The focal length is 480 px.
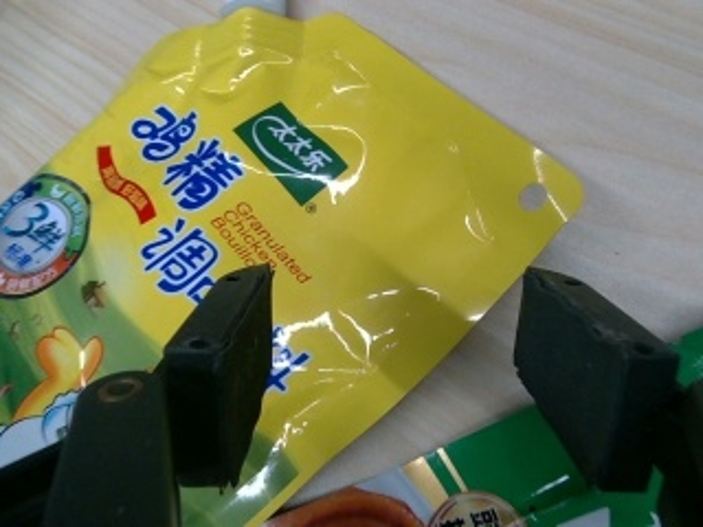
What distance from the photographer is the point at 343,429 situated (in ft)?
0.409

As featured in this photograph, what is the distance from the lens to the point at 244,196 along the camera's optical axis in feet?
0.456

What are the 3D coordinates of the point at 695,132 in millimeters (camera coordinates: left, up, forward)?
(-97, 37, 135)

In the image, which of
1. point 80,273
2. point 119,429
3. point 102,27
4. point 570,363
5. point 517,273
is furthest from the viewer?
point 102,27

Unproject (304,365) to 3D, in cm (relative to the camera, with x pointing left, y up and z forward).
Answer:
(1.3, -2.8, 13.0)

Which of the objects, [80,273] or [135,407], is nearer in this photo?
[135,407]

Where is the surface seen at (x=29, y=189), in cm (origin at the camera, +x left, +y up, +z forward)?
(10.7, 2.4, 15.7)

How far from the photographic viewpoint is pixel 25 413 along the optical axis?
135 mm

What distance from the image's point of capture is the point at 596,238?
13.4cm

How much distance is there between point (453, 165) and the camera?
0.449 feet

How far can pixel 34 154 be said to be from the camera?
0.185 metres

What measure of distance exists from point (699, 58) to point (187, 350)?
0.161 m

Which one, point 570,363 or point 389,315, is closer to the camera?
point 570,363

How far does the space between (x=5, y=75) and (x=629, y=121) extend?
0.236 meters

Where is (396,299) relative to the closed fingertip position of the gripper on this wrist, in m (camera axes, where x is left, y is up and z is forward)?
(-0.004, -0.003, 0.020)

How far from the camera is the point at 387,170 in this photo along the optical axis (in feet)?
0.457

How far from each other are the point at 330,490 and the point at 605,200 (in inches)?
4.48

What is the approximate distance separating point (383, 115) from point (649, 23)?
0.085 metres

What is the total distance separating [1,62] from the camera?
19.9 cm

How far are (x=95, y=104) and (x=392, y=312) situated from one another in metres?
0.143

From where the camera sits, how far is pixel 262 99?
14.9 cm

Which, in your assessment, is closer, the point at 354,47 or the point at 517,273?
the point at 517,273

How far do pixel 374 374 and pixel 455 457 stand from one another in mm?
31

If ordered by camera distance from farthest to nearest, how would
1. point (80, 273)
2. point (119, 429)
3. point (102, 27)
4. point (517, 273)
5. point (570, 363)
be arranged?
point (102, 27) > point (80, 273) > point (517, 273) > point (570, 363) > point (119, 429)

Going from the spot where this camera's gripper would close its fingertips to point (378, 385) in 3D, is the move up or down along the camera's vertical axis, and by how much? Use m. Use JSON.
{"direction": "down", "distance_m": 0.026}

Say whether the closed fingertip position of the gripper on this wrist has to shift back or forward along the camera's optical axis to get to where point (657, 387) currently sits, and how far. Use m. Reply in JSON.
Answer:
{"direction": "back", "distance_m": 0.045}

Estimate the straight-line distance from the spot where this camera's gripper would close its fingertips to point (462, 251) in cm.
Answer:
3.2
